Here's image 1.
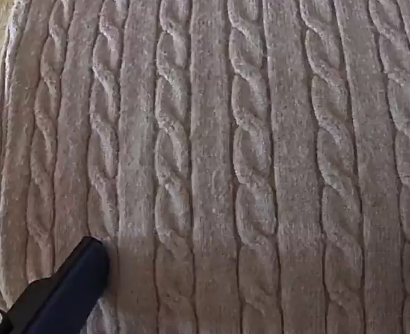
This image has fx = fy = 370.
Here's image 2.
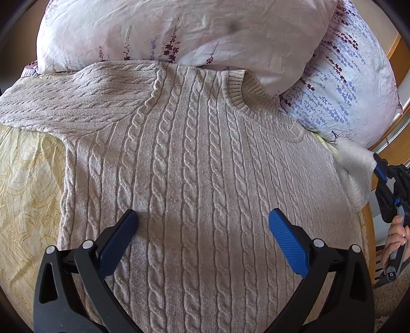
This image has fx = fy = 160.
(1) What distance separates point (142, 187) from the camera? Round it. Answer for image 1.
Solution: About 12 cm
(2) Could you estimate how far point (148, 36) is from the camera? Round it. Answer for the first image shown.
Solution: About 13 cm
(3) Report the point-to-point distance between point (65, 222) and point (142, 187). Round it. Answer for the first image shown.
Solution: About 3 cm
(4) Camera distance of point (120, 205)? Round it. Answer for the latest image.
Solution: About 11 cm
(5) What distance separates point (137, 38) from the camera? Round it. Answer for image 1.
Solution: About 13 cm
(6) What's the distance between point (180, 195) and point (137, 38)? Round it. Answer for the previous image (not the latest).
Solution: About 6 cm
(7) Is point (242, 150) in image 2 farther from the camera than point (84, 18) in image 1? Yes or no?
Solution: Yes
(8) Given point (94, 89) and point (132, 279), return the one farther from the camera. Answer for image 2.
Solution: Point (94, 89)
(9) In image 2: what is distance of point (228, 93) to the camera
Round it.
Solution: About 22 cm
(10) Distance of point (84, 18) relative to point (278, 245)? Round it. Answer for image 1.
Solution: About 12 cm
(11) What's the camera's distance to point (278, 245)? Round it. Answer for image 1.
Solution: About 11 cm
